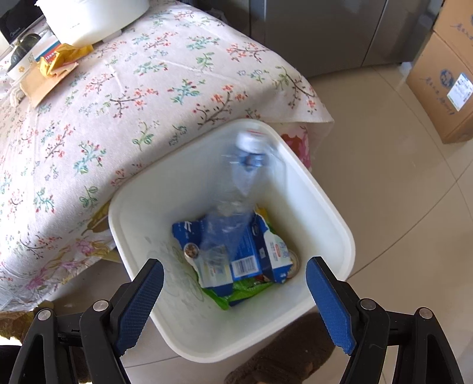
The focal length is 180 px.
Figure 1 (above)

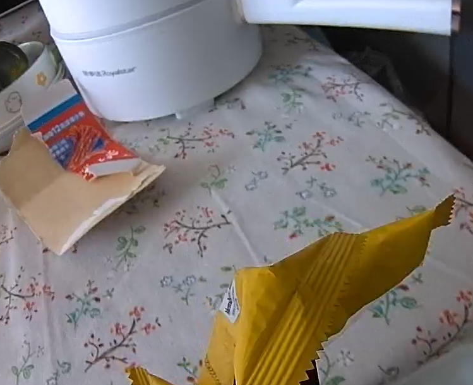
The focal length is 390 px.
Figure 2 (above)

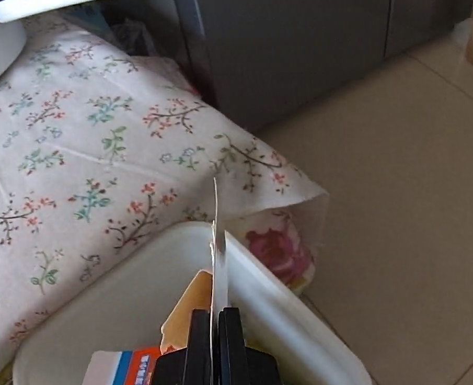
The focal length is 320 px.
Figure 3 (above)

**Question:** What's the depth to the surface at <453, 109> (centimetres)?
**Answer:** 72.6 cm

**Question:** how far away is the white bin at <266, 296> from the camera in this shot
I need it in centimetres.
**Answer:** 29.0 cm

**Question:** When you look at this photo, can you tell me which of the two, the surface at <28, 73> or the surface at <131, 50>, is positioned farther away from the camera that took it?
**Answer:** the surface at <131, 50>

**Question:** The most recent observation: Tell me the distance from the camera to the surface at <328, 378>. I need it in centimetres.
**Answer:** 27.2 cm

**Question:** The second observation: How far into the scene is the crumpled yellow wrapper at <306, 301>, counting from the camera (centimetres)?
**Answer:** 10.5 cm

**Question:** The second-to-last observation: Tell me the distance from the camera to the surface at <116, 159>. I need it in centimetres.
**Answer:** 43.9 cm

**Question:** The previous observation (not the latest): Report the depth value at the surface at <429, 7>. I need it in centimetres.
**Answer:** 34.4 cm

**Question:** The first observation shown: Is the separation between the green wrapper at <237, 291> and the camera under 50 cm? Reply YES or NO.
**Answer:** YES

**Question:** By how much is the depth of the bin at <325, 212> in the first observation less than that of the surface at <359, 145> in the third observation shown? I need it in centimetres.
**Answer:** 46.7 cm

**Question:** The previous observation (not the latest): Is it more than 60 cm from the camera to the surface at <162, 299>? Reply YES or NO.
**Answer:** NO

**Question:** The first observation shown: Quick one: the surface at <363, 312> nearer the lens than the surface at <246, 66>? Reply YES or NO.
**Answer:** YES

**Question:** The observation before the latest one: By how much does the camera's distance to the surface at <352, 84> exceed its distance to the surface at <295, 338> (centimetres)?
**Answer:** 34.4 cm

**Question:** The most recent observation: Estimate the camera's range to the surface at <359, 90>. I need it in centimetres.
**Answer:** 77.5 cm

